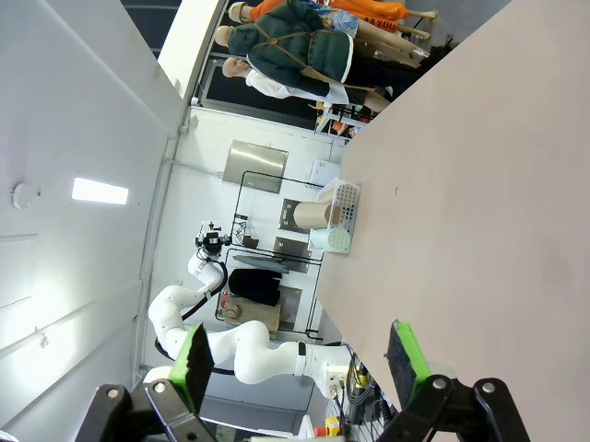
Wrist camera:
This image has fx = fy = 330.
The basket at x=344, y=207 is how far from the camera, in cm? 90.7 centimeters
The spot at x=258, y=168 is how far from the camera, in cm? 419.8 centimeters
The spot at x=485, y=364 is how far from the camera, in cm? 29.6 centimeters
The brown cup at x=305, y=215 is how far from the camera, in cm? 96.1 centimeters
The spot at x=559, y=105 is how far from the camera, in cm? 23.9 centimeters
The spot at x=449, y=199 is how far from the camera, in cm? 44.5 centimeters
